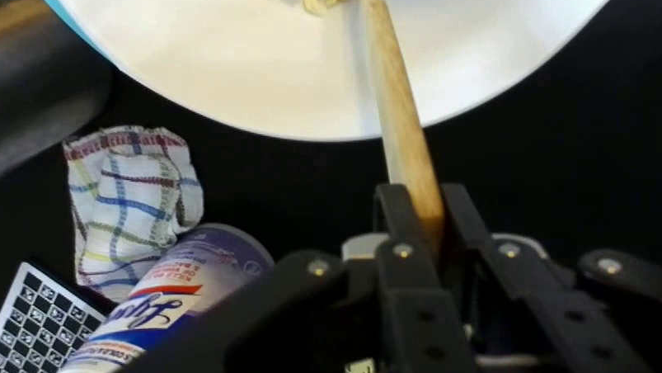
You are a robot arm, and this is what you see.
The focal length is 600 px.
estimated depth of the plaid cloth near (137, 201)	54.4cm
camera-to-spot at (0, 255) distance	66.9cm
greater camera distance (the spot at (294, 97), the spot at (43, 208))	the spot at (43, 208)
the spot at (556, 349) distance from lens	9.4cm
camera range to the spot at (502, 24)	27.3cm
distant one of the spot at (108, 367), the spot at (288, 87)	the spot at (108, 367)
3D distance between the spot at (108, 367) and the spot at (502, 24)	31.7cm
